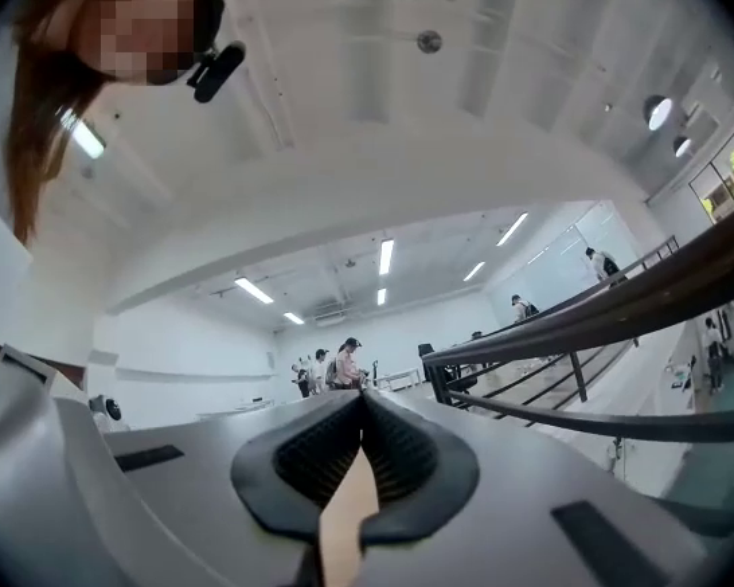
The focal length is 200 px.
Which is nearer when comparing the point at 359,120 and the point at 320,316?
the point at 359,120

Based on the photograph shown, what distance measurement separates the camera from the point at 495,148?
211.6 cm

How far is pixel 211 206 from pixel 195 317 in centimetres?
283.7

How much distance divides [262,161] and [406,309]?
5.584 m

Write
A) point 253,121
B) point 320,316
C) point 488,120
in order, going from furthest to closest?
point 320,316, point 488,120, point 253,121

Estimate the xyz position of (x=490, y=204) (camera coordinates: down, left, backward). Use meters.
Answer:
(-0.944, -1.324, -1.900)

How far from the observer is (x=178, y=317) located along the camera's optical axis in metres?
2.979

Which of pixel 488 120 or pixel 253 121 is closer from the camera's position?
pixel 253 121

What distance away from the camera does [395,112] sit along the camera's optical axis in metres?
2.143

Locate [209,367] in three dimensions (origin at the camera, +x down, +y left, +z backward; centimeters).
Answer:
(155.4, 325.5, -344.8)

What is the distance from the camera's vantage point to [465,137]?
215.3 centimetres

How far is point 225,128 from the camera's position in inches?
64.88

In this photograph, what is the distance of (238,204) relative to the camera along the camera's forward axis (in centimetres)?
179.6

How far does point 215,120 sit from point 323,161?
1395mm

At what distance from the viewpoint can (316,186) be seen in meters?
1.832

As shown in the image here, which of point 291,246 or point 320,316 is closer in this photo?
point 291,246

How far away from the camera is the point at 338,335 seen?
630.9cm

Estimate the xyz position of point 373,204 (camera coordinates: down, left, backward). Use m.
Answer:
(-0.803, -0.058, -1.751)

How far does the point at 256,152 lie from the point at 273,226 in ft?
4.291

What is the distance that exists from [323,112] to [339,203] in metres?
1.427

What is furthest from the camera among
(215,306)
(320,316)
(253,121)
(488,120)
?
(320,316)

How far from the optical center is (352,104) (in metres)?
1.949

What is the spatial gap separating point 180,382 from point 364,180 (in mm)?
4291
